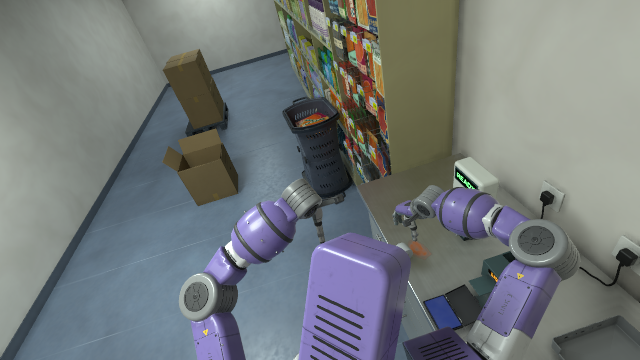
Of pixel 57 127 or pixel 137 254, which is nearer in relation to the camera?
pixel 137 254

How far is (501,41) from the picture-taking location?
1069 millimetres

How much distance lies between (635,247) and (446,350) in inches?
27.10

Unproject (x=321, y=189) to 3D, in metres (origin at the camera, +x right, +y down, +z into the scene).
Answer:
(0.014, 0.090, 2.897)

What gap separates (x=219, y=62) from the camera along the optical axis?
7.28m

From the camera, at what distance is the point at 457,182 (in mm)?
1130

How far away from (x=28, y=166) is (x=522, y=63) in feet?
12.84

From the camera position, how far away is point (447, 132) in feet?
5.11

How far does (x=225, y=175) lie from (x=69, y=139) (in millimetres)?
2019

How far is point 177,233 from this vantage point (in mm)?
2984

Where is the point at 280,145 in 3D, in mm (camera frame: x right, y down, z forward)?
(-504, -440, 3914)

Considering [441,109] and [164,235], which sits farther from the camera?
[164,235]

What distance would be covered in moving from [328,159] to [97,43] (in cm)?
455.1

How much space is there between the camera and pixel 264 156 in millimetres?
3783

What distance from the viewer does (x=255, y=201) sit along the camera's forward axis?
311.4 centimetres

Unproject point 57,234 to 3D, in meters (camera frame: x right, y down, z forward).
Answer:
(-2.550, 0.530, 2.981)

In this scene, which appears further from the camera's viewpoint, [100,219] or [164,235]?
[100,219]

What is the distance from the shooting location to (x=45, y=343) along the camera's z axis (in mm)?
2307

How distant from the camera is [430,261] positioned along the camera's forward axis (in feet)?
3.64

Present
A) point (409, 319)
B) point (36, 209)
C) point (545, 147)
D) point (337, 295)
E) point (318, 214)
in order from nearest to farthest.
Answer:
point (337, 295) < point (318, 214) < point (545, 147) < point (409, 319) < point (36, 209)

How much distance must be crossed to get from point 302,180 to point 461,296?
2.235 feet

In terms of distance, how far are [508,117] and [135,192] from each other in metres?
3.99

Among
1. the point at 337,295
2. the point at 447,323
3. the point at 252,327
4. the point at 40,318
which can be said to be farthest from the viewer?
the point at 40,318
